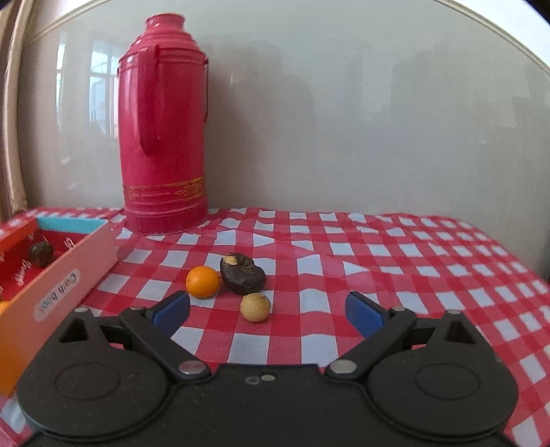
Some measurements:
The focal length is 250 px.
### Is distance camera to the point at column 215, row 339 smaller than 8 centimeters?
no

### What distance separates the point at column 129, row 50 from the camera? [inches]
10.5

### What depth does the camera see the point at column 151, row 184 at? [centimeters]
33.4

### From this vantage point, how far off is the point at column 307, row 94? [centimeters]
41.3

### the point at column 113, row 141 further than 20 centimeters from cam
yes

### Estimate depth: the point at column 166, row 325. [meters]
0.101

